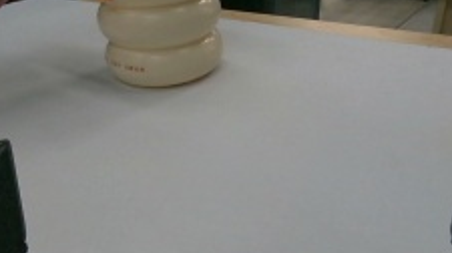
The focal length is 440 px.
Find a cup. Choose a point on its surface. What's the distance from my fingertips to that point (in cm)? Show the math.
Where the fingertips would meet: pixel (240, 187), depth ≈ 11.2 cm
Cup: pixel (157, 13), depth ≈ 32.6 cm
Ahead = object depth - fingertip depth = 32.6 - 11.2 = 21.4 cm
Right of the fingertips ≈ -4.5 cm
Down from the fingertips ≈ -11.8 cm
Total distance = sqrt(ahead^2 + right^2 + down^2) = sqrt(21.4^2 + (-4.5)^2 + (-11.8)^2) = 24.8 cm
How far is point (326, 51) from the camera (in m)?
0.41
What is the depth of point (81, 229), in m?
0.22
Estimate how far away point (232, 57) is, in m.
0.41
